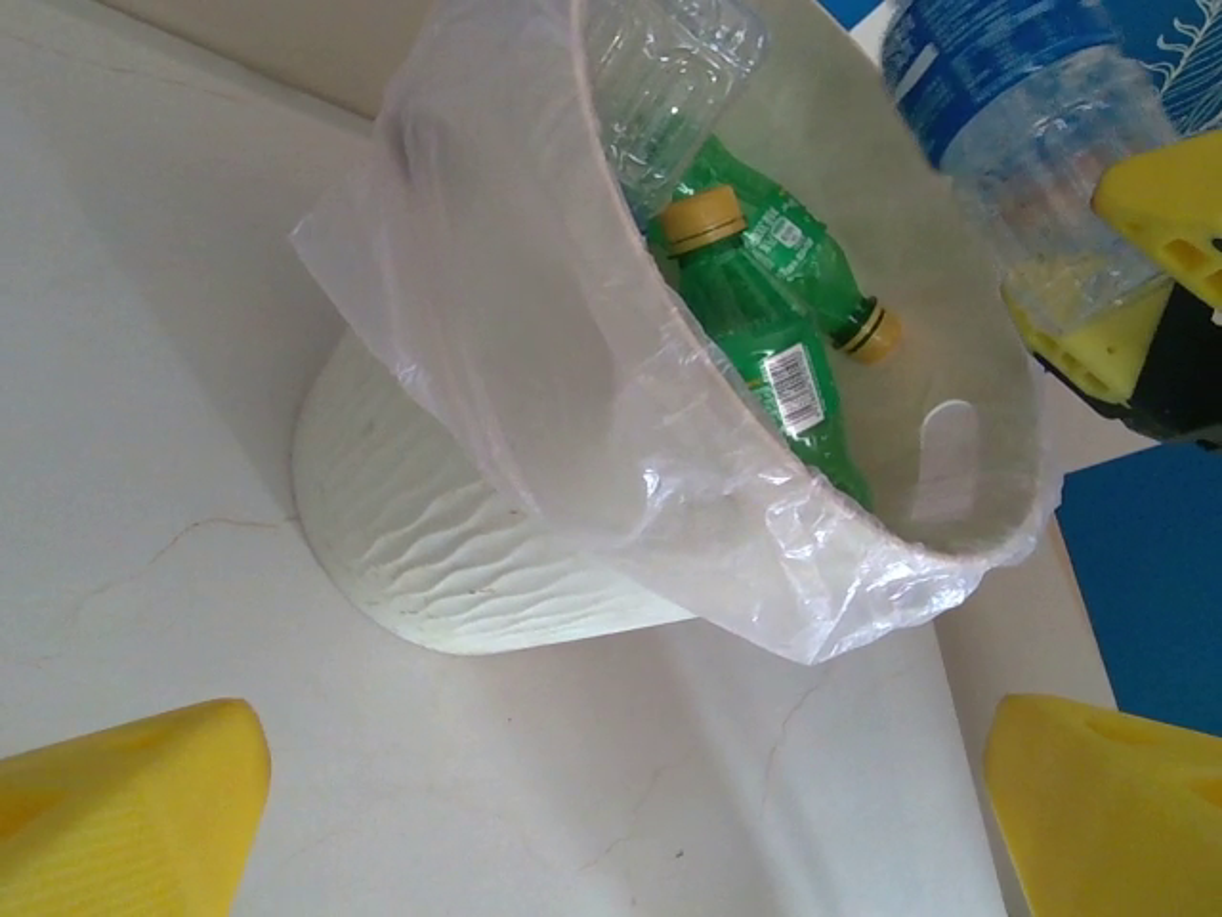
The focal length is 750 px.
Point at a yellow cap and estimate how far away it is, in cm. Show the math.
Location: (697, 220)
Opposite edges: (666, 233), (737, 206)
Size in pixels = √((737 - 666)² + (233 - 206)²) = 76 px
Real size ≈ 2.8 cm
Depth = focal length × real size / size in pixels = 750 × 2.8 / 76 = 27.6 cm
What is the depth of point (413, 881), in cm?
37.8
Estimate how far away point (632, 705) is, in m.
0.50
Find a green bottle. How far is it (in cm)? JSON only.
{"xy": [787, 239], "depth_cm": 35.2}
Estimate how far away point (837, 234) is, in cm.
39.8
